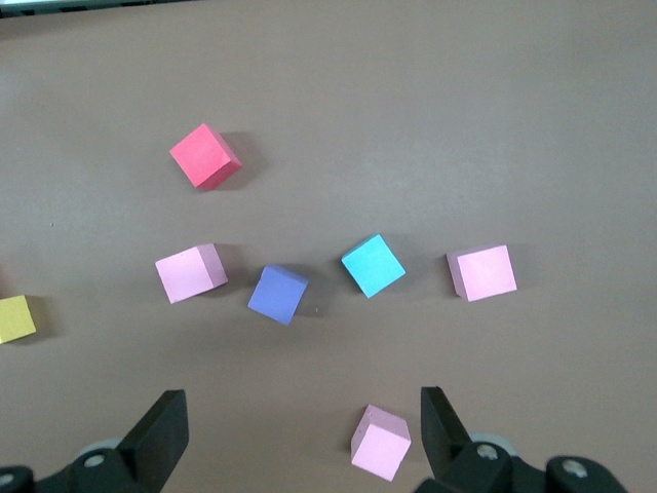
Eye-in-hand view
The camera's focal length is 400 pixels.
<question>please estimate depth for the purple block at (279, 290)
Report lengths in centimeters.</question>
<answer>I'd say 51.4 centimeters.</answer>
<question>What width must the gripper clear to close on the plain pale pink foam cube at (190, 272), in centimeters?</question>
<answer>Probably around 8.0 centimeters.</answer>
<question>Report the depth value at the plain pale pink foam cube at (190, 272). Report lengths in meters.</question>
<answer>Estimated at 0.518 meters.</answer>
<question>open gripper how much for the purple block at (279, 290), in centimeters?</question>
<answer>Just about 5.7 centimeters.</answer>
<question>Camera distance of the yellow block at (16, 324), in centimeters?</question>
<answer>Around 57.6 centimeters.</answer>
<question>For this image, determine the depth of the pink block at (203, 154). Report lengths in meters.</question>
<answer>0.509 meters.</answer>
